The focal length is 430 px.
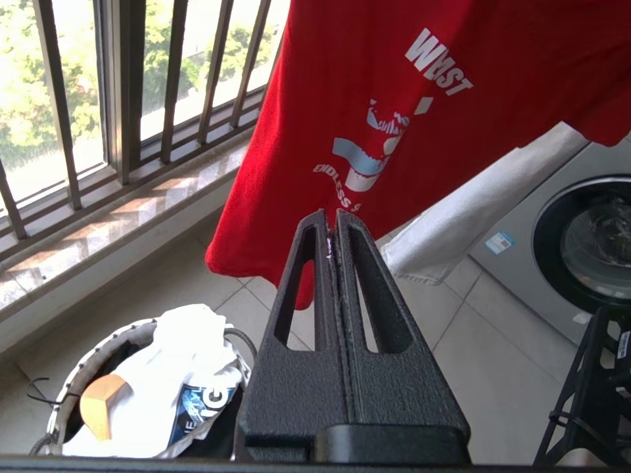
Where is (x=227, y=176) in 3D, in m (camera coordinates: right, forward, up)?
(-0.253, 1.196, 0.170)

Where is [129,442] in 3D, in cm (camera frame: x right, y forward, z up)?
(-34.3, 75.4, -38.0)

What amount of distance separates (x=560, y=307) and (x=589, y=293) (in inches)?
6.05

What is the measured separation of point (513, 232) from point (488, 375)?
48.8cm

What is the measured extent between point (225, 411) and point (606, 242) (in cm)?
131.2

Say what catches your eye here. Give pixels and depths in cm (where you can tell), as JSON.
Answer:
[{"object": "washing machine", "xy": [621, 244], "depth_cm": 141.4}, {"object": "garment", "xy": [396, 98]}, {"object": "hanging white cloth", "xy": [483, 217]}]

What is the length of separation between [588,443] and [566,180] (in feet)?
3.508

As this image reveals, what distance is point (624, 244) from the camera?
55.50 inches

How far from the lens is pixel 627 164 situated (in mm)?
1190

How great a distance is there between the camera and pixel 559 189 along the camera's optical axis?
132.5cm

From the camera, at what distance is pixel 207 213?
48.36 inches

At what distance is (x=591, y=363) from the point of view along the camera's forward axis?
1.557ft

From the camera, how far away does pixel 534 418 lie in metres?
1.418

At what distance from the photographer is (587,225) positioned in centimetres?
140.0

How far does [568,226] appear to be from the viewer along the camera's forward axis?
1370 mm
